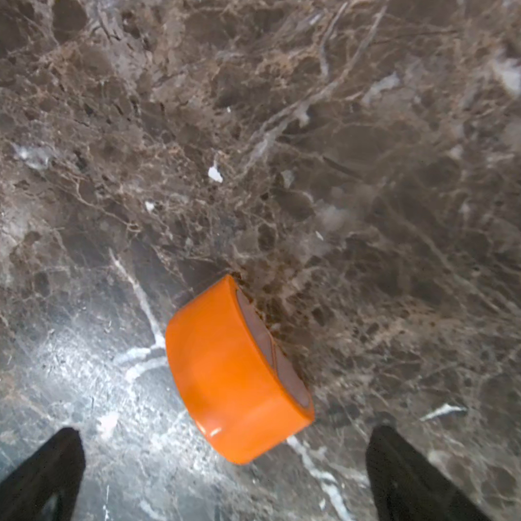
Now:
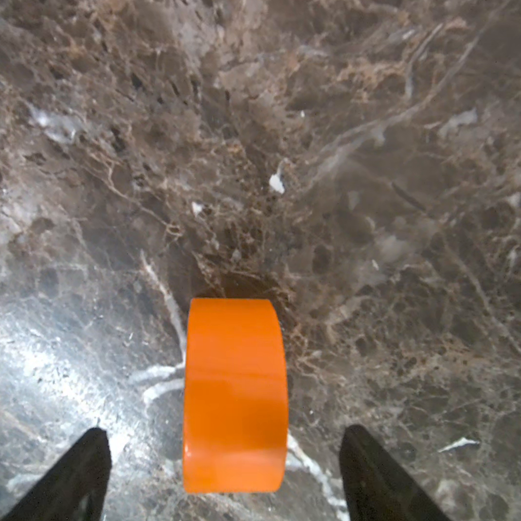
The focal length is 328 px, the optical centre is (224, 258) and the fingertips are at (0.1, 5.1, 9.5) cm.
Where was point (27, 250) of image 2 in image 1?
[23, 259]
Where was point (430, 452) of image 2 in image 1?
[411, 420]
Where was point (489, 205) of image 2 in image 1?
[428, 162]
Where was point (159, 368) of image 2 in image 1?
[136, 349]
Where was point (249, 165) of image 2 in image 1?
[188, 162]
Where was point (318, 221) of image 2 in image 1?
[258, 202]
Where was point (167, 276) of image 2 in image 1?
[133, 268]
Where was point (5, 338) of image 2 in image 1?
[14, 333]
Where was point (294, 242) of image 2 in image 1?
[238, 224]
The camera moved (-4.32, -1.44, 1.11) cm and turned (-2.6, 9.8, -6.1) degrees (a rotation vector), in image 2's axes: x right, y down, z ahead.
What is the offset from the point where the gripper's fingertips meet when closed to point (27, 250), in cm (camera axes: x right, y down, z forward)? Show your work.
Match in image 1: (23, 259)
Lens distortion: small
Corrected for the turn = (23, 259) rotated by (2.6, -9.8, 6.1) degrees = (-63, 216)
Shift in x = -63 - 27 = -90 px
Pixels from centre = -63 - 224 = -287 px
Depth = (focal length * move right - pixels from centre * move ahead) / shift = (328 * (-4.32) - (-287) * 1.11) / (-90) = (-1416.96 - (-318.57)) / (-90) = -1098.39 / (-90) = 12.2 cm
Right of the camera = (x - centre x) * depth / focal length = (27 - 224) * 12.2 / 328 = -7.3 cm
Down from the camera = (y - centre y) * depth / focal length = (250 - 258) * 12.2 / 328 = -0.3 cm
Offset = (right, down, depth) - fingertips = (-7.3, -0.3, 12.2) - (0.1, 5.1, 9.5) = (-7.4, -5.4, 2.7) cm
If I closed now, would that point be between the fingertips? no
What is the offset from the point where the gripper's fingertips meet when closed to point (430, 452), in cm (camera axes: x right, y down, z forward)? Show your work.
Match in image 1: (411, 420)
Lens distortion: small
Corrected for the turn = (411, 420) rotated by (2.6, -9.8, 6.1) degrees = (324, 405)
Shift in x = 324 - 430 = -106 px
Pixels from centre = 324 - 224 = 100 px
Depth = (focal length * move right - pixels from centre * move ahead) / shift = (328 * (-4.32) - 100 * 1.11) / (-106) = (-1416.96 - 111) / (-106) = -1527.96 / (-106) = 14.4 cm
Right of the camera: about 9.1 cm
Down from the camera: about 8.0 cm
Offset = (right, down, depth) - fingertips = (9.1, 8.0, 14.4) - (0.1, 5.1, 9.5) = (9.0, 2.9, 4.9) cm
If I closed now, would that point be between the fingertips? no
